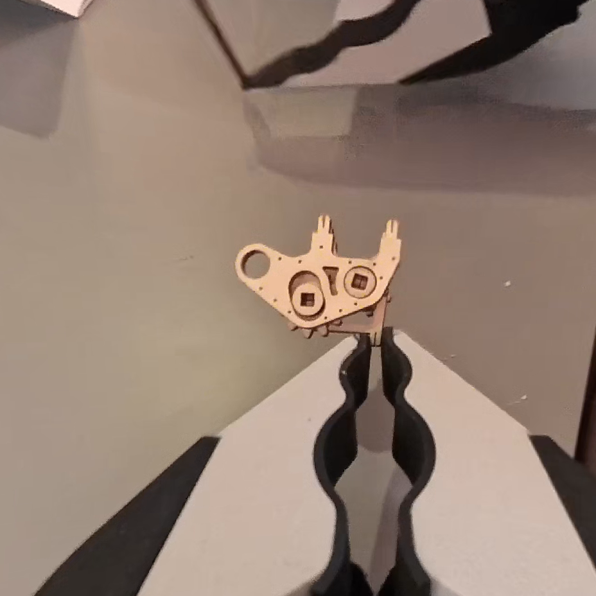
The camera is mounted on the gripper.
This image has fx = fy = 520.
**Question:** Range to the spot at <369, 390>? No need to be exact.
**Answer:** 0.20 metres from the camera.

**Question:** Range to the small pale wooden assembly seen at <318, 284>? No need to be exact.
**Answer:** 0.15 metres from the camera.

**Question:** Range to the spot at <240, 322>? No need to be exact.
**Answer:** 0.22 metres from the camera.

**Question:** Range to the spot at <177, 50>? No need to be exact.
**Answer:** 0.29 metres from the camera.

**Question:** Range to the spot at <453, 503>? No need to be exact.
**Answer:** 0.07 metres from the camera.

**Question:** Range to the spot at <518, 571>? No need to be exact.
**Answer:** 0.06 metres from the camera.

